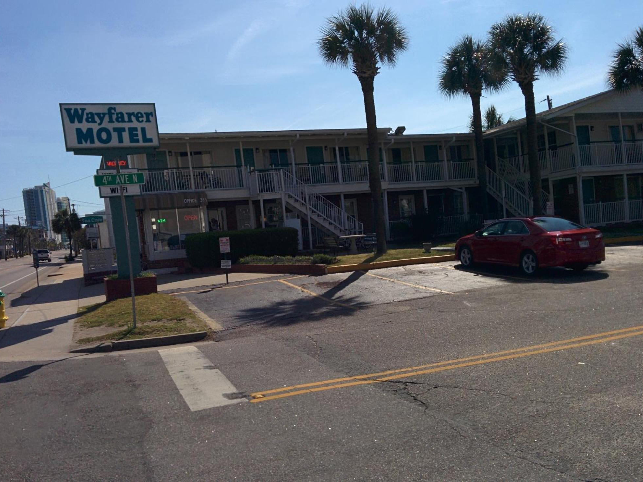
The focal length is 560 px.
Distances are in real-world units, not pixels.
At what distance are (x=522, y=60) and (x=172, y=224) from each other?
16.5 metres

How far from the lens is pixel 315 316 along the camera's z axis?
1092cm

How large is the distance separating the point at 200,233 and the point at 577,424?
1890 cm

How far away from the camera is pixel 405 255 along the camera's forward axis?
1828cm

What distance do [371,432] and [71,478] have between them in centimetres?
237

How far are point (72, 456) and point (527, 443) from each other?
3661 millimetres

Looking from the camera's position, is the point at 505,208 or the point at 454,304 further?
the point at 505,208

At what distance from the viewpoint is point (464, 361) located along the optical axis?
6820 mm

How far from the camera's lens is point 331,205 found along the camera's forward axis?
25.7m

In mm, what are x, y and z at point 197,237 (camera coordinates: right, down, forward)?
(-4692, -118, 21423)

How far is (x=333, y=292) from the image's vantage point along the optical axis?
1353 centimetres

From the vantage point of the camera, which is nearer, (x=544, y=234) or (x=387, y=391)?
(x=387, y=391)

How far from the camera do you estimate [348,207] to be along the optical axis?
97.4 feet

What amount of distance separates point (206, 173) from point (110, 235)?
58.5 feet

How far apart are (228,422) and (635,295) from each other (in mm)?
8406

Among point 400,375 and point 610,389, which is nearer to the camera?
point 610,389

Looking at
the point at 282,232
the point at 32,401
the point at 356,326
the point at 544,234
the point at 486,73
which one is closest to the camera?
the point at 32,401

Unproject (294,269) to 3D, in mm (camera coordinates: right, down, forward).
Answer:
(-842, 877, 17344)

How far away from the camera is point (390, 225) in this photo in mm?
28858

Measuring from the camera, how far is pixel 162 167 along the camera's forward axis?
25080 mm

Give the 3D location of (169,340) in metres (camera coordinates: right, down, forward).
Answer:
(-2.58, 1.69, 9.59)

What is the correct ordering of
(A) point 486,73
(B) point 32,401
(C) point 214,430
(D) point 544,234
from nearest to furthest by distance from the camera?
(C) point 214,430, (B) point 32,401, (D) point 544,234, (A) point 486,73

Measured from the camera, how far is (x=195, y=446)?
15.3ft
